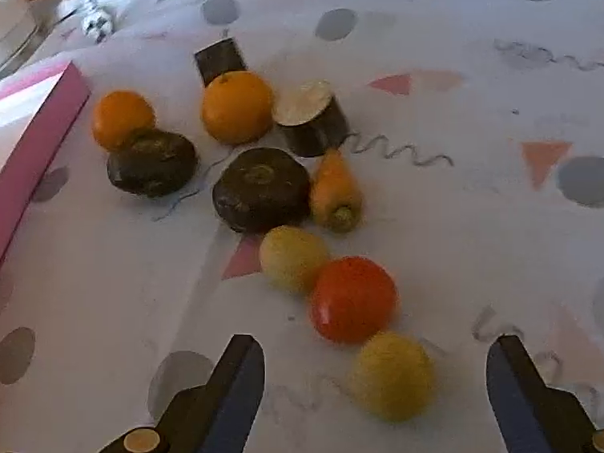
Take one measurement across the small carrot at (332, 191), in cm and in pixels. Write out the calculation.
Real size ≈ 2.1 cm
Endpoints: (311, 189), (362, 194)
Apparent size = √((362 - 311)² + (194 - 189)²) = 51 px
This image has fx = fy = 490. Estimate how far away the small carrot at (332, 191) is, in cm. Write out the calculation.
Distance = focal length · real size / apparent size = 490 · 2.1 / 51 = 20.2 cm
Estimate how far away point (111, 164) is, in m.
0.225
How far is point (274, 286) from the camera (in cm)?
19.1
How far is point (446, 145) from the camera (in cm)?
22.7
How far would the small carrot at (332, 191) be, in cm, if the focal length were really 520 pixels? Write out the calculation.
Distance = focal length · real size / apparent size = 520 · 2.1 / 51 = 21.4 cm
